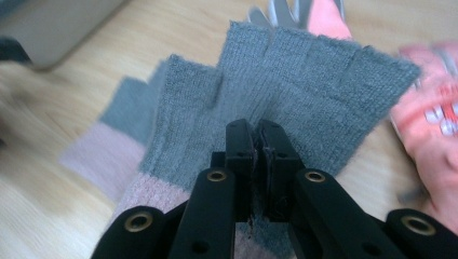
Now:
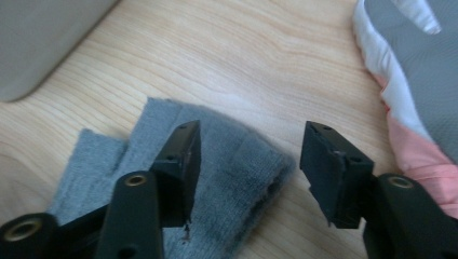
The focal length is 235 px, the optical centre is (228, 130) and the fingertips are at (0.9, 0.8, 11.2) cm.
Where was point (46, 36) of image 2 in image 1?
[71, 30]
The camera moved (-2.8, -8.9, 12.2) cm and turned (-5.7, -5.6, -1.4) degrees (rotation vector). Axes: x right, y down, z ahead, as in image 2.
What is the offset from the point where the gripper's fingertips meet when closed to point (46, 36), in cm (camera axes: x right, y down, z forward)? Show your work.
In image 1: (71, 30)
Lens distortion: small
With the camera's turn undone = (71, 30) rotated by (5.7, 5.6, 1.4) degrees = (98, 4)
Disparity in x = 98 - 46 = 52 px
Pixels from centre = 98 - 228 = -130 px
Depth = (focal length × move right - pixels from centre × move ahead) / disparity = (235 × (-2.8) - (-130) × 12.2) / 52 = (-658 - (-1586)) / 52 = 928 / 52 = 17.8 cm
Right of the camera = (x - centre x) × depth / focal length = (46 - 228) × 17.8 / 235 = -13.8 cm
Down from the camera = (y - centre y) × depth / focal length = (36 - 130) × 17.8 / 235 = -7.1 cm
From the fingertips = (right, down, depth) - fingertips = (-13.8, -7.1, 17.8) - (0.9, 0.8, 11.2) = (-14.7, -7.9, 6.6) cm
Would closing now pinch that exact spot? no
